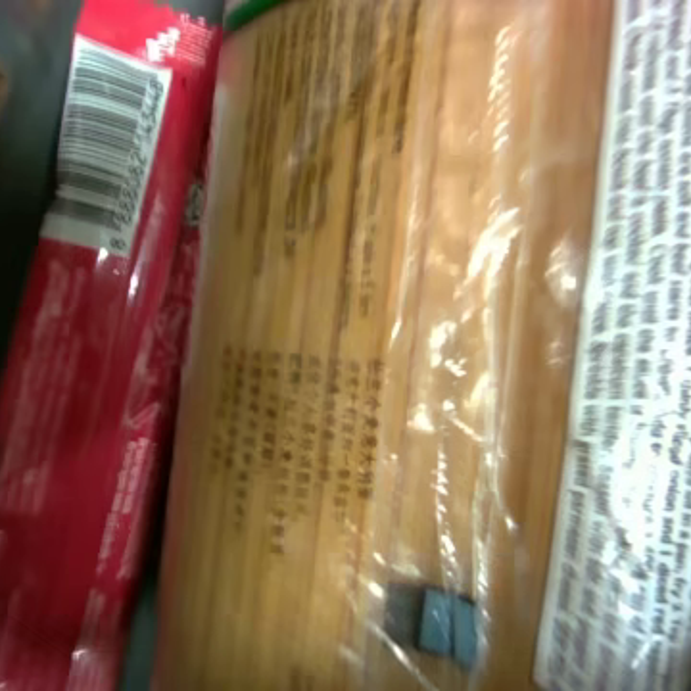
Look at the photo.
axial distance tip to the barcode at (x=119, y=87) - 24 millimetres
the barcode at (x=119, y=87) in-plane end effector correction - left 18 millimetres, then up 67 millimetres
